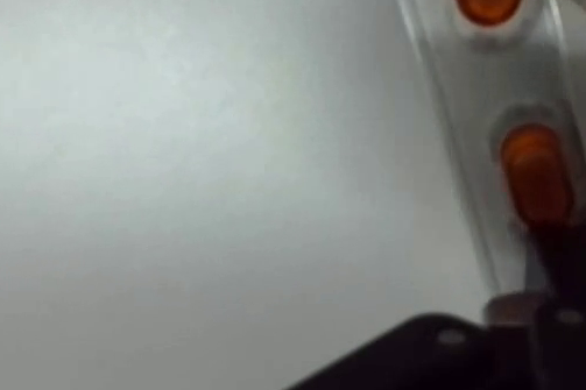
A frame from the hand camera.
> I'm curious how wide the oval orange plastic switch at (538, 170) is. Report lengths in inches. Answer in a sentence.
To fit around the oval orange plastic switch at (538, 170), the fingers should spread 0.5 inches.
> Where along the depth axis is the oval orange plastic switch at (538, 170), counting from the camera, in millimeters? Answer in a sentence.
Seen from the camera, the oval orange plastic switch at (538, 170) lies at a depth of 163 millimeters.
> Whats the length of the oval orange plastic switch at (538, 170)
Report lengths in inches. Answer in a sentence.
Physically, the oval orange plastic switch at (538, 170) is about 0.8 inches in length.
